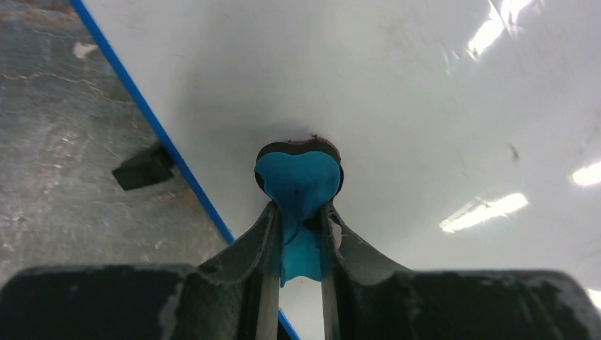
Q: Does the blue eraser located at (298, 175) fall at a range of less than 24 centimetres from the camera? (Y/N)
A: Y
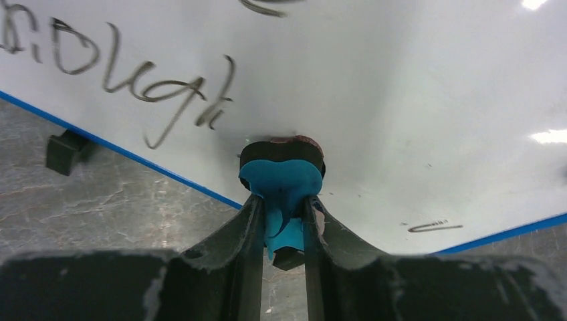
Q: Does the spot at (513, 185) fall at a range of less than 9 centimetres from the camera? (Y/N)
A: N
